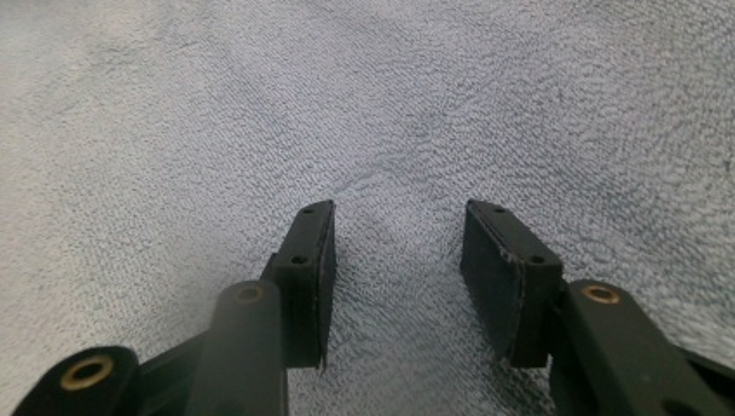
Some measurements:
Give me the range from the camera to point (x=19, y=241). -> Roughly 171 mm.
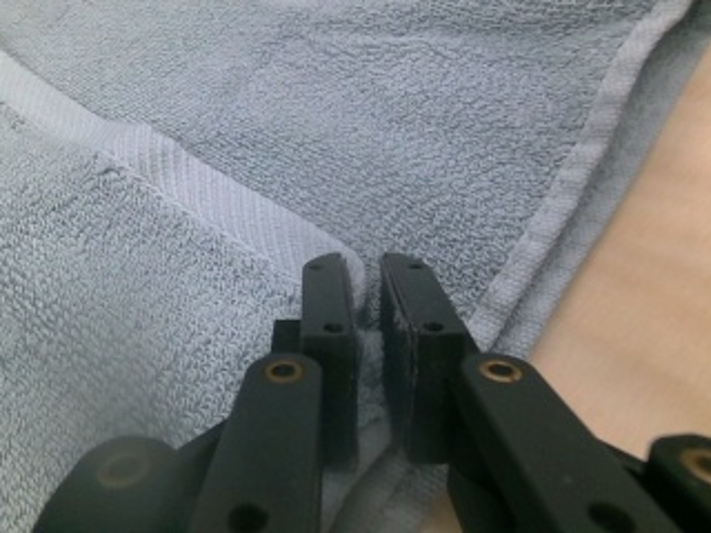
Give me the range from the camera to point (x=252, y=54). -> Roughly 193 mm.
